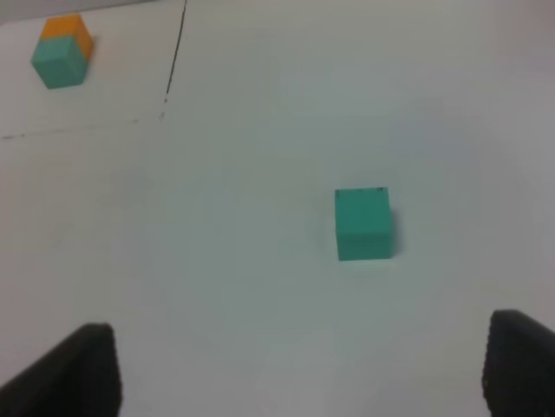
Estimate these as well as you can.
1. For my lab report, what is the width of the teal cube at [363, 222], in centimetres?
About 4.2 centimetres.
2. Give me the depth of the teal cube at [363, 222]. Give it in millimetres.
About 382 millimetres.
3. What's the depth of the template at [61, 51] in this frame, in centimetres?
About 56.2 centimetres.
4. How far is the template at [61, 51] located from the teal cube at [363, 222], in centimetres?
About 38.4 centimetres.
